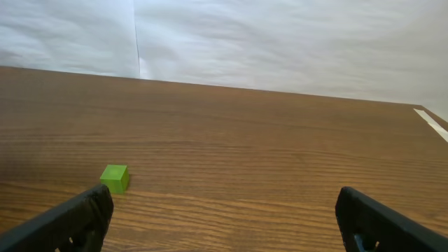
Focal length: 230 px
### How far into the scene is the green cube near x=115, y=178, counting from the camera (meters)? Round it. Answer in JSON.
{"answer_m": 0.30}

### What's the grasp width for the green cube near x=115, y=178 (meters)? Round it. Answer in JSON.
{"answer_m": 0.04}

